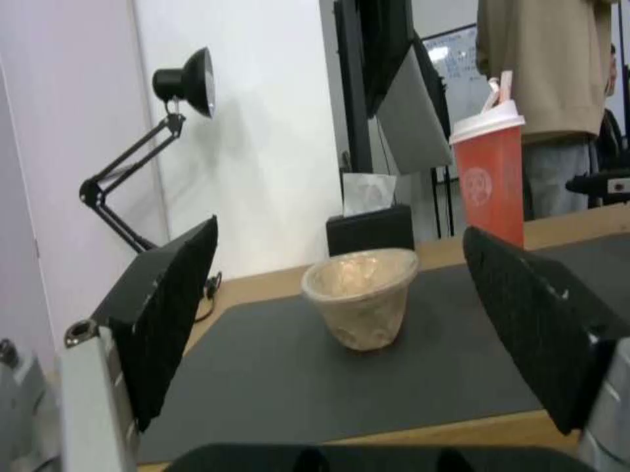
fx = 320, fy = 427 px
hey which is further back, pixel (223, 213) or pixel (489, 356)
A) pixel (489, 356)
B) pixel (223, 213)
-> B
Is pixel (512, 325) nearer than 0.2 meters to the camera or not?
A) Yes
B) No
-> A
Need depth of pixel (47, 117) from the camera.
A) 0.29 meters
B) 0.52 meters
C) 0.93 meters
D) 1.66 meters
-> C
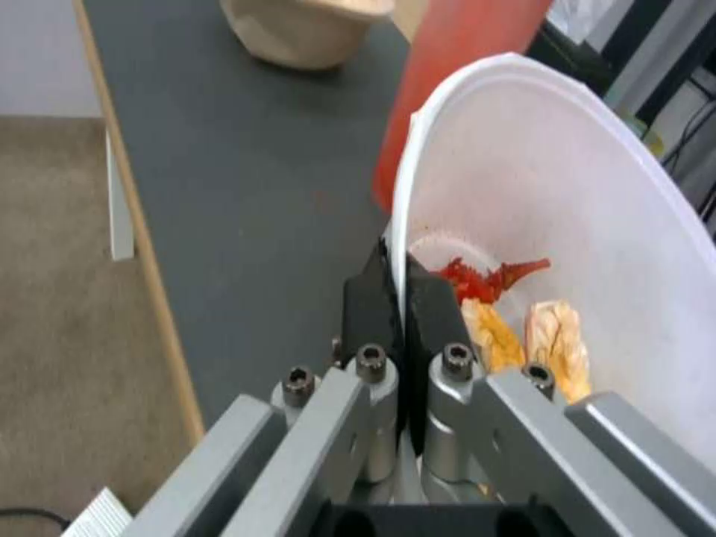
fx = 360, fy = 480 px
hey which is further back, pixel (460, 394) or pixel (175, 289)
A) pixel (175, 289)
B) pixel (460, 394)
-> A
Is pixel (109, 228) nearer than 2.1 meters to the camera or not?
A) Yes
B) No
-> A
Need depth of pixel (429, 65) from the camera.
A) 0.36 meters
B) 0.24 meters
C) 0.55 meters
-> B
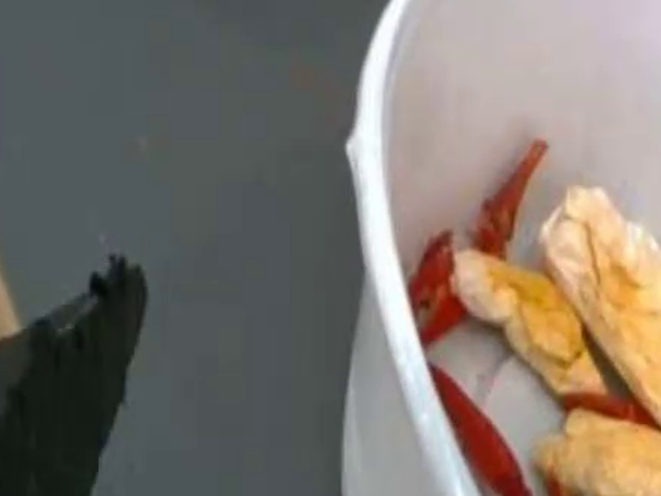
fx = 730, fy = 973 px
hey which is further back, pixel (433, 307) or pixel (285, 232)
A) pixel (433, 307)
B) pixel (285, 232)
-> B
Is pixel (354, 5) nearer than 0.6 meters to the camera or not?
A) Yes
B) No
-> A
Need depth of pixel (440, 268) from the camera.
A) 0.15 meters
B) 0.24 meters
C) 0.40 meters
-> B
